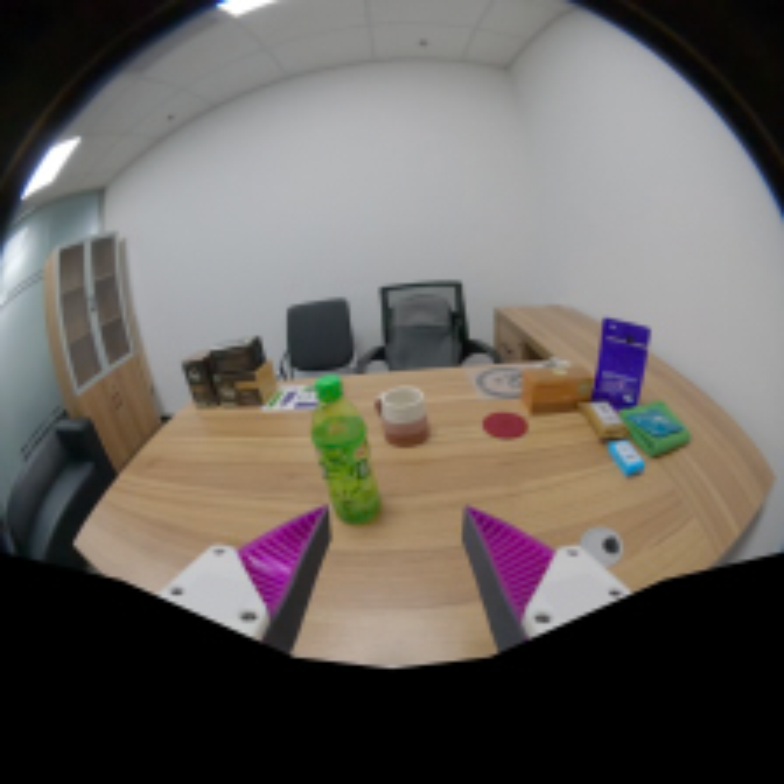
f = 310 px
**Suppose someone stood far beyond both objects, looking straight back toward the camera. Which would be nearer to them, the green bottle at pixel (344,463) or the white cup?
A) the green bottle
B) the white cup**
B

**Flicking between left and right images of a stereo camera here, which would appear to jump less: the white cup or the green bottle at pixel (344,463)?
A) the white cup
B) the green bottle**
A

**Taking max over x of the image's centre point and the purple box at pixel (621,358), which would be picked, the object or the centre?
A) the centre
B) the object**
B

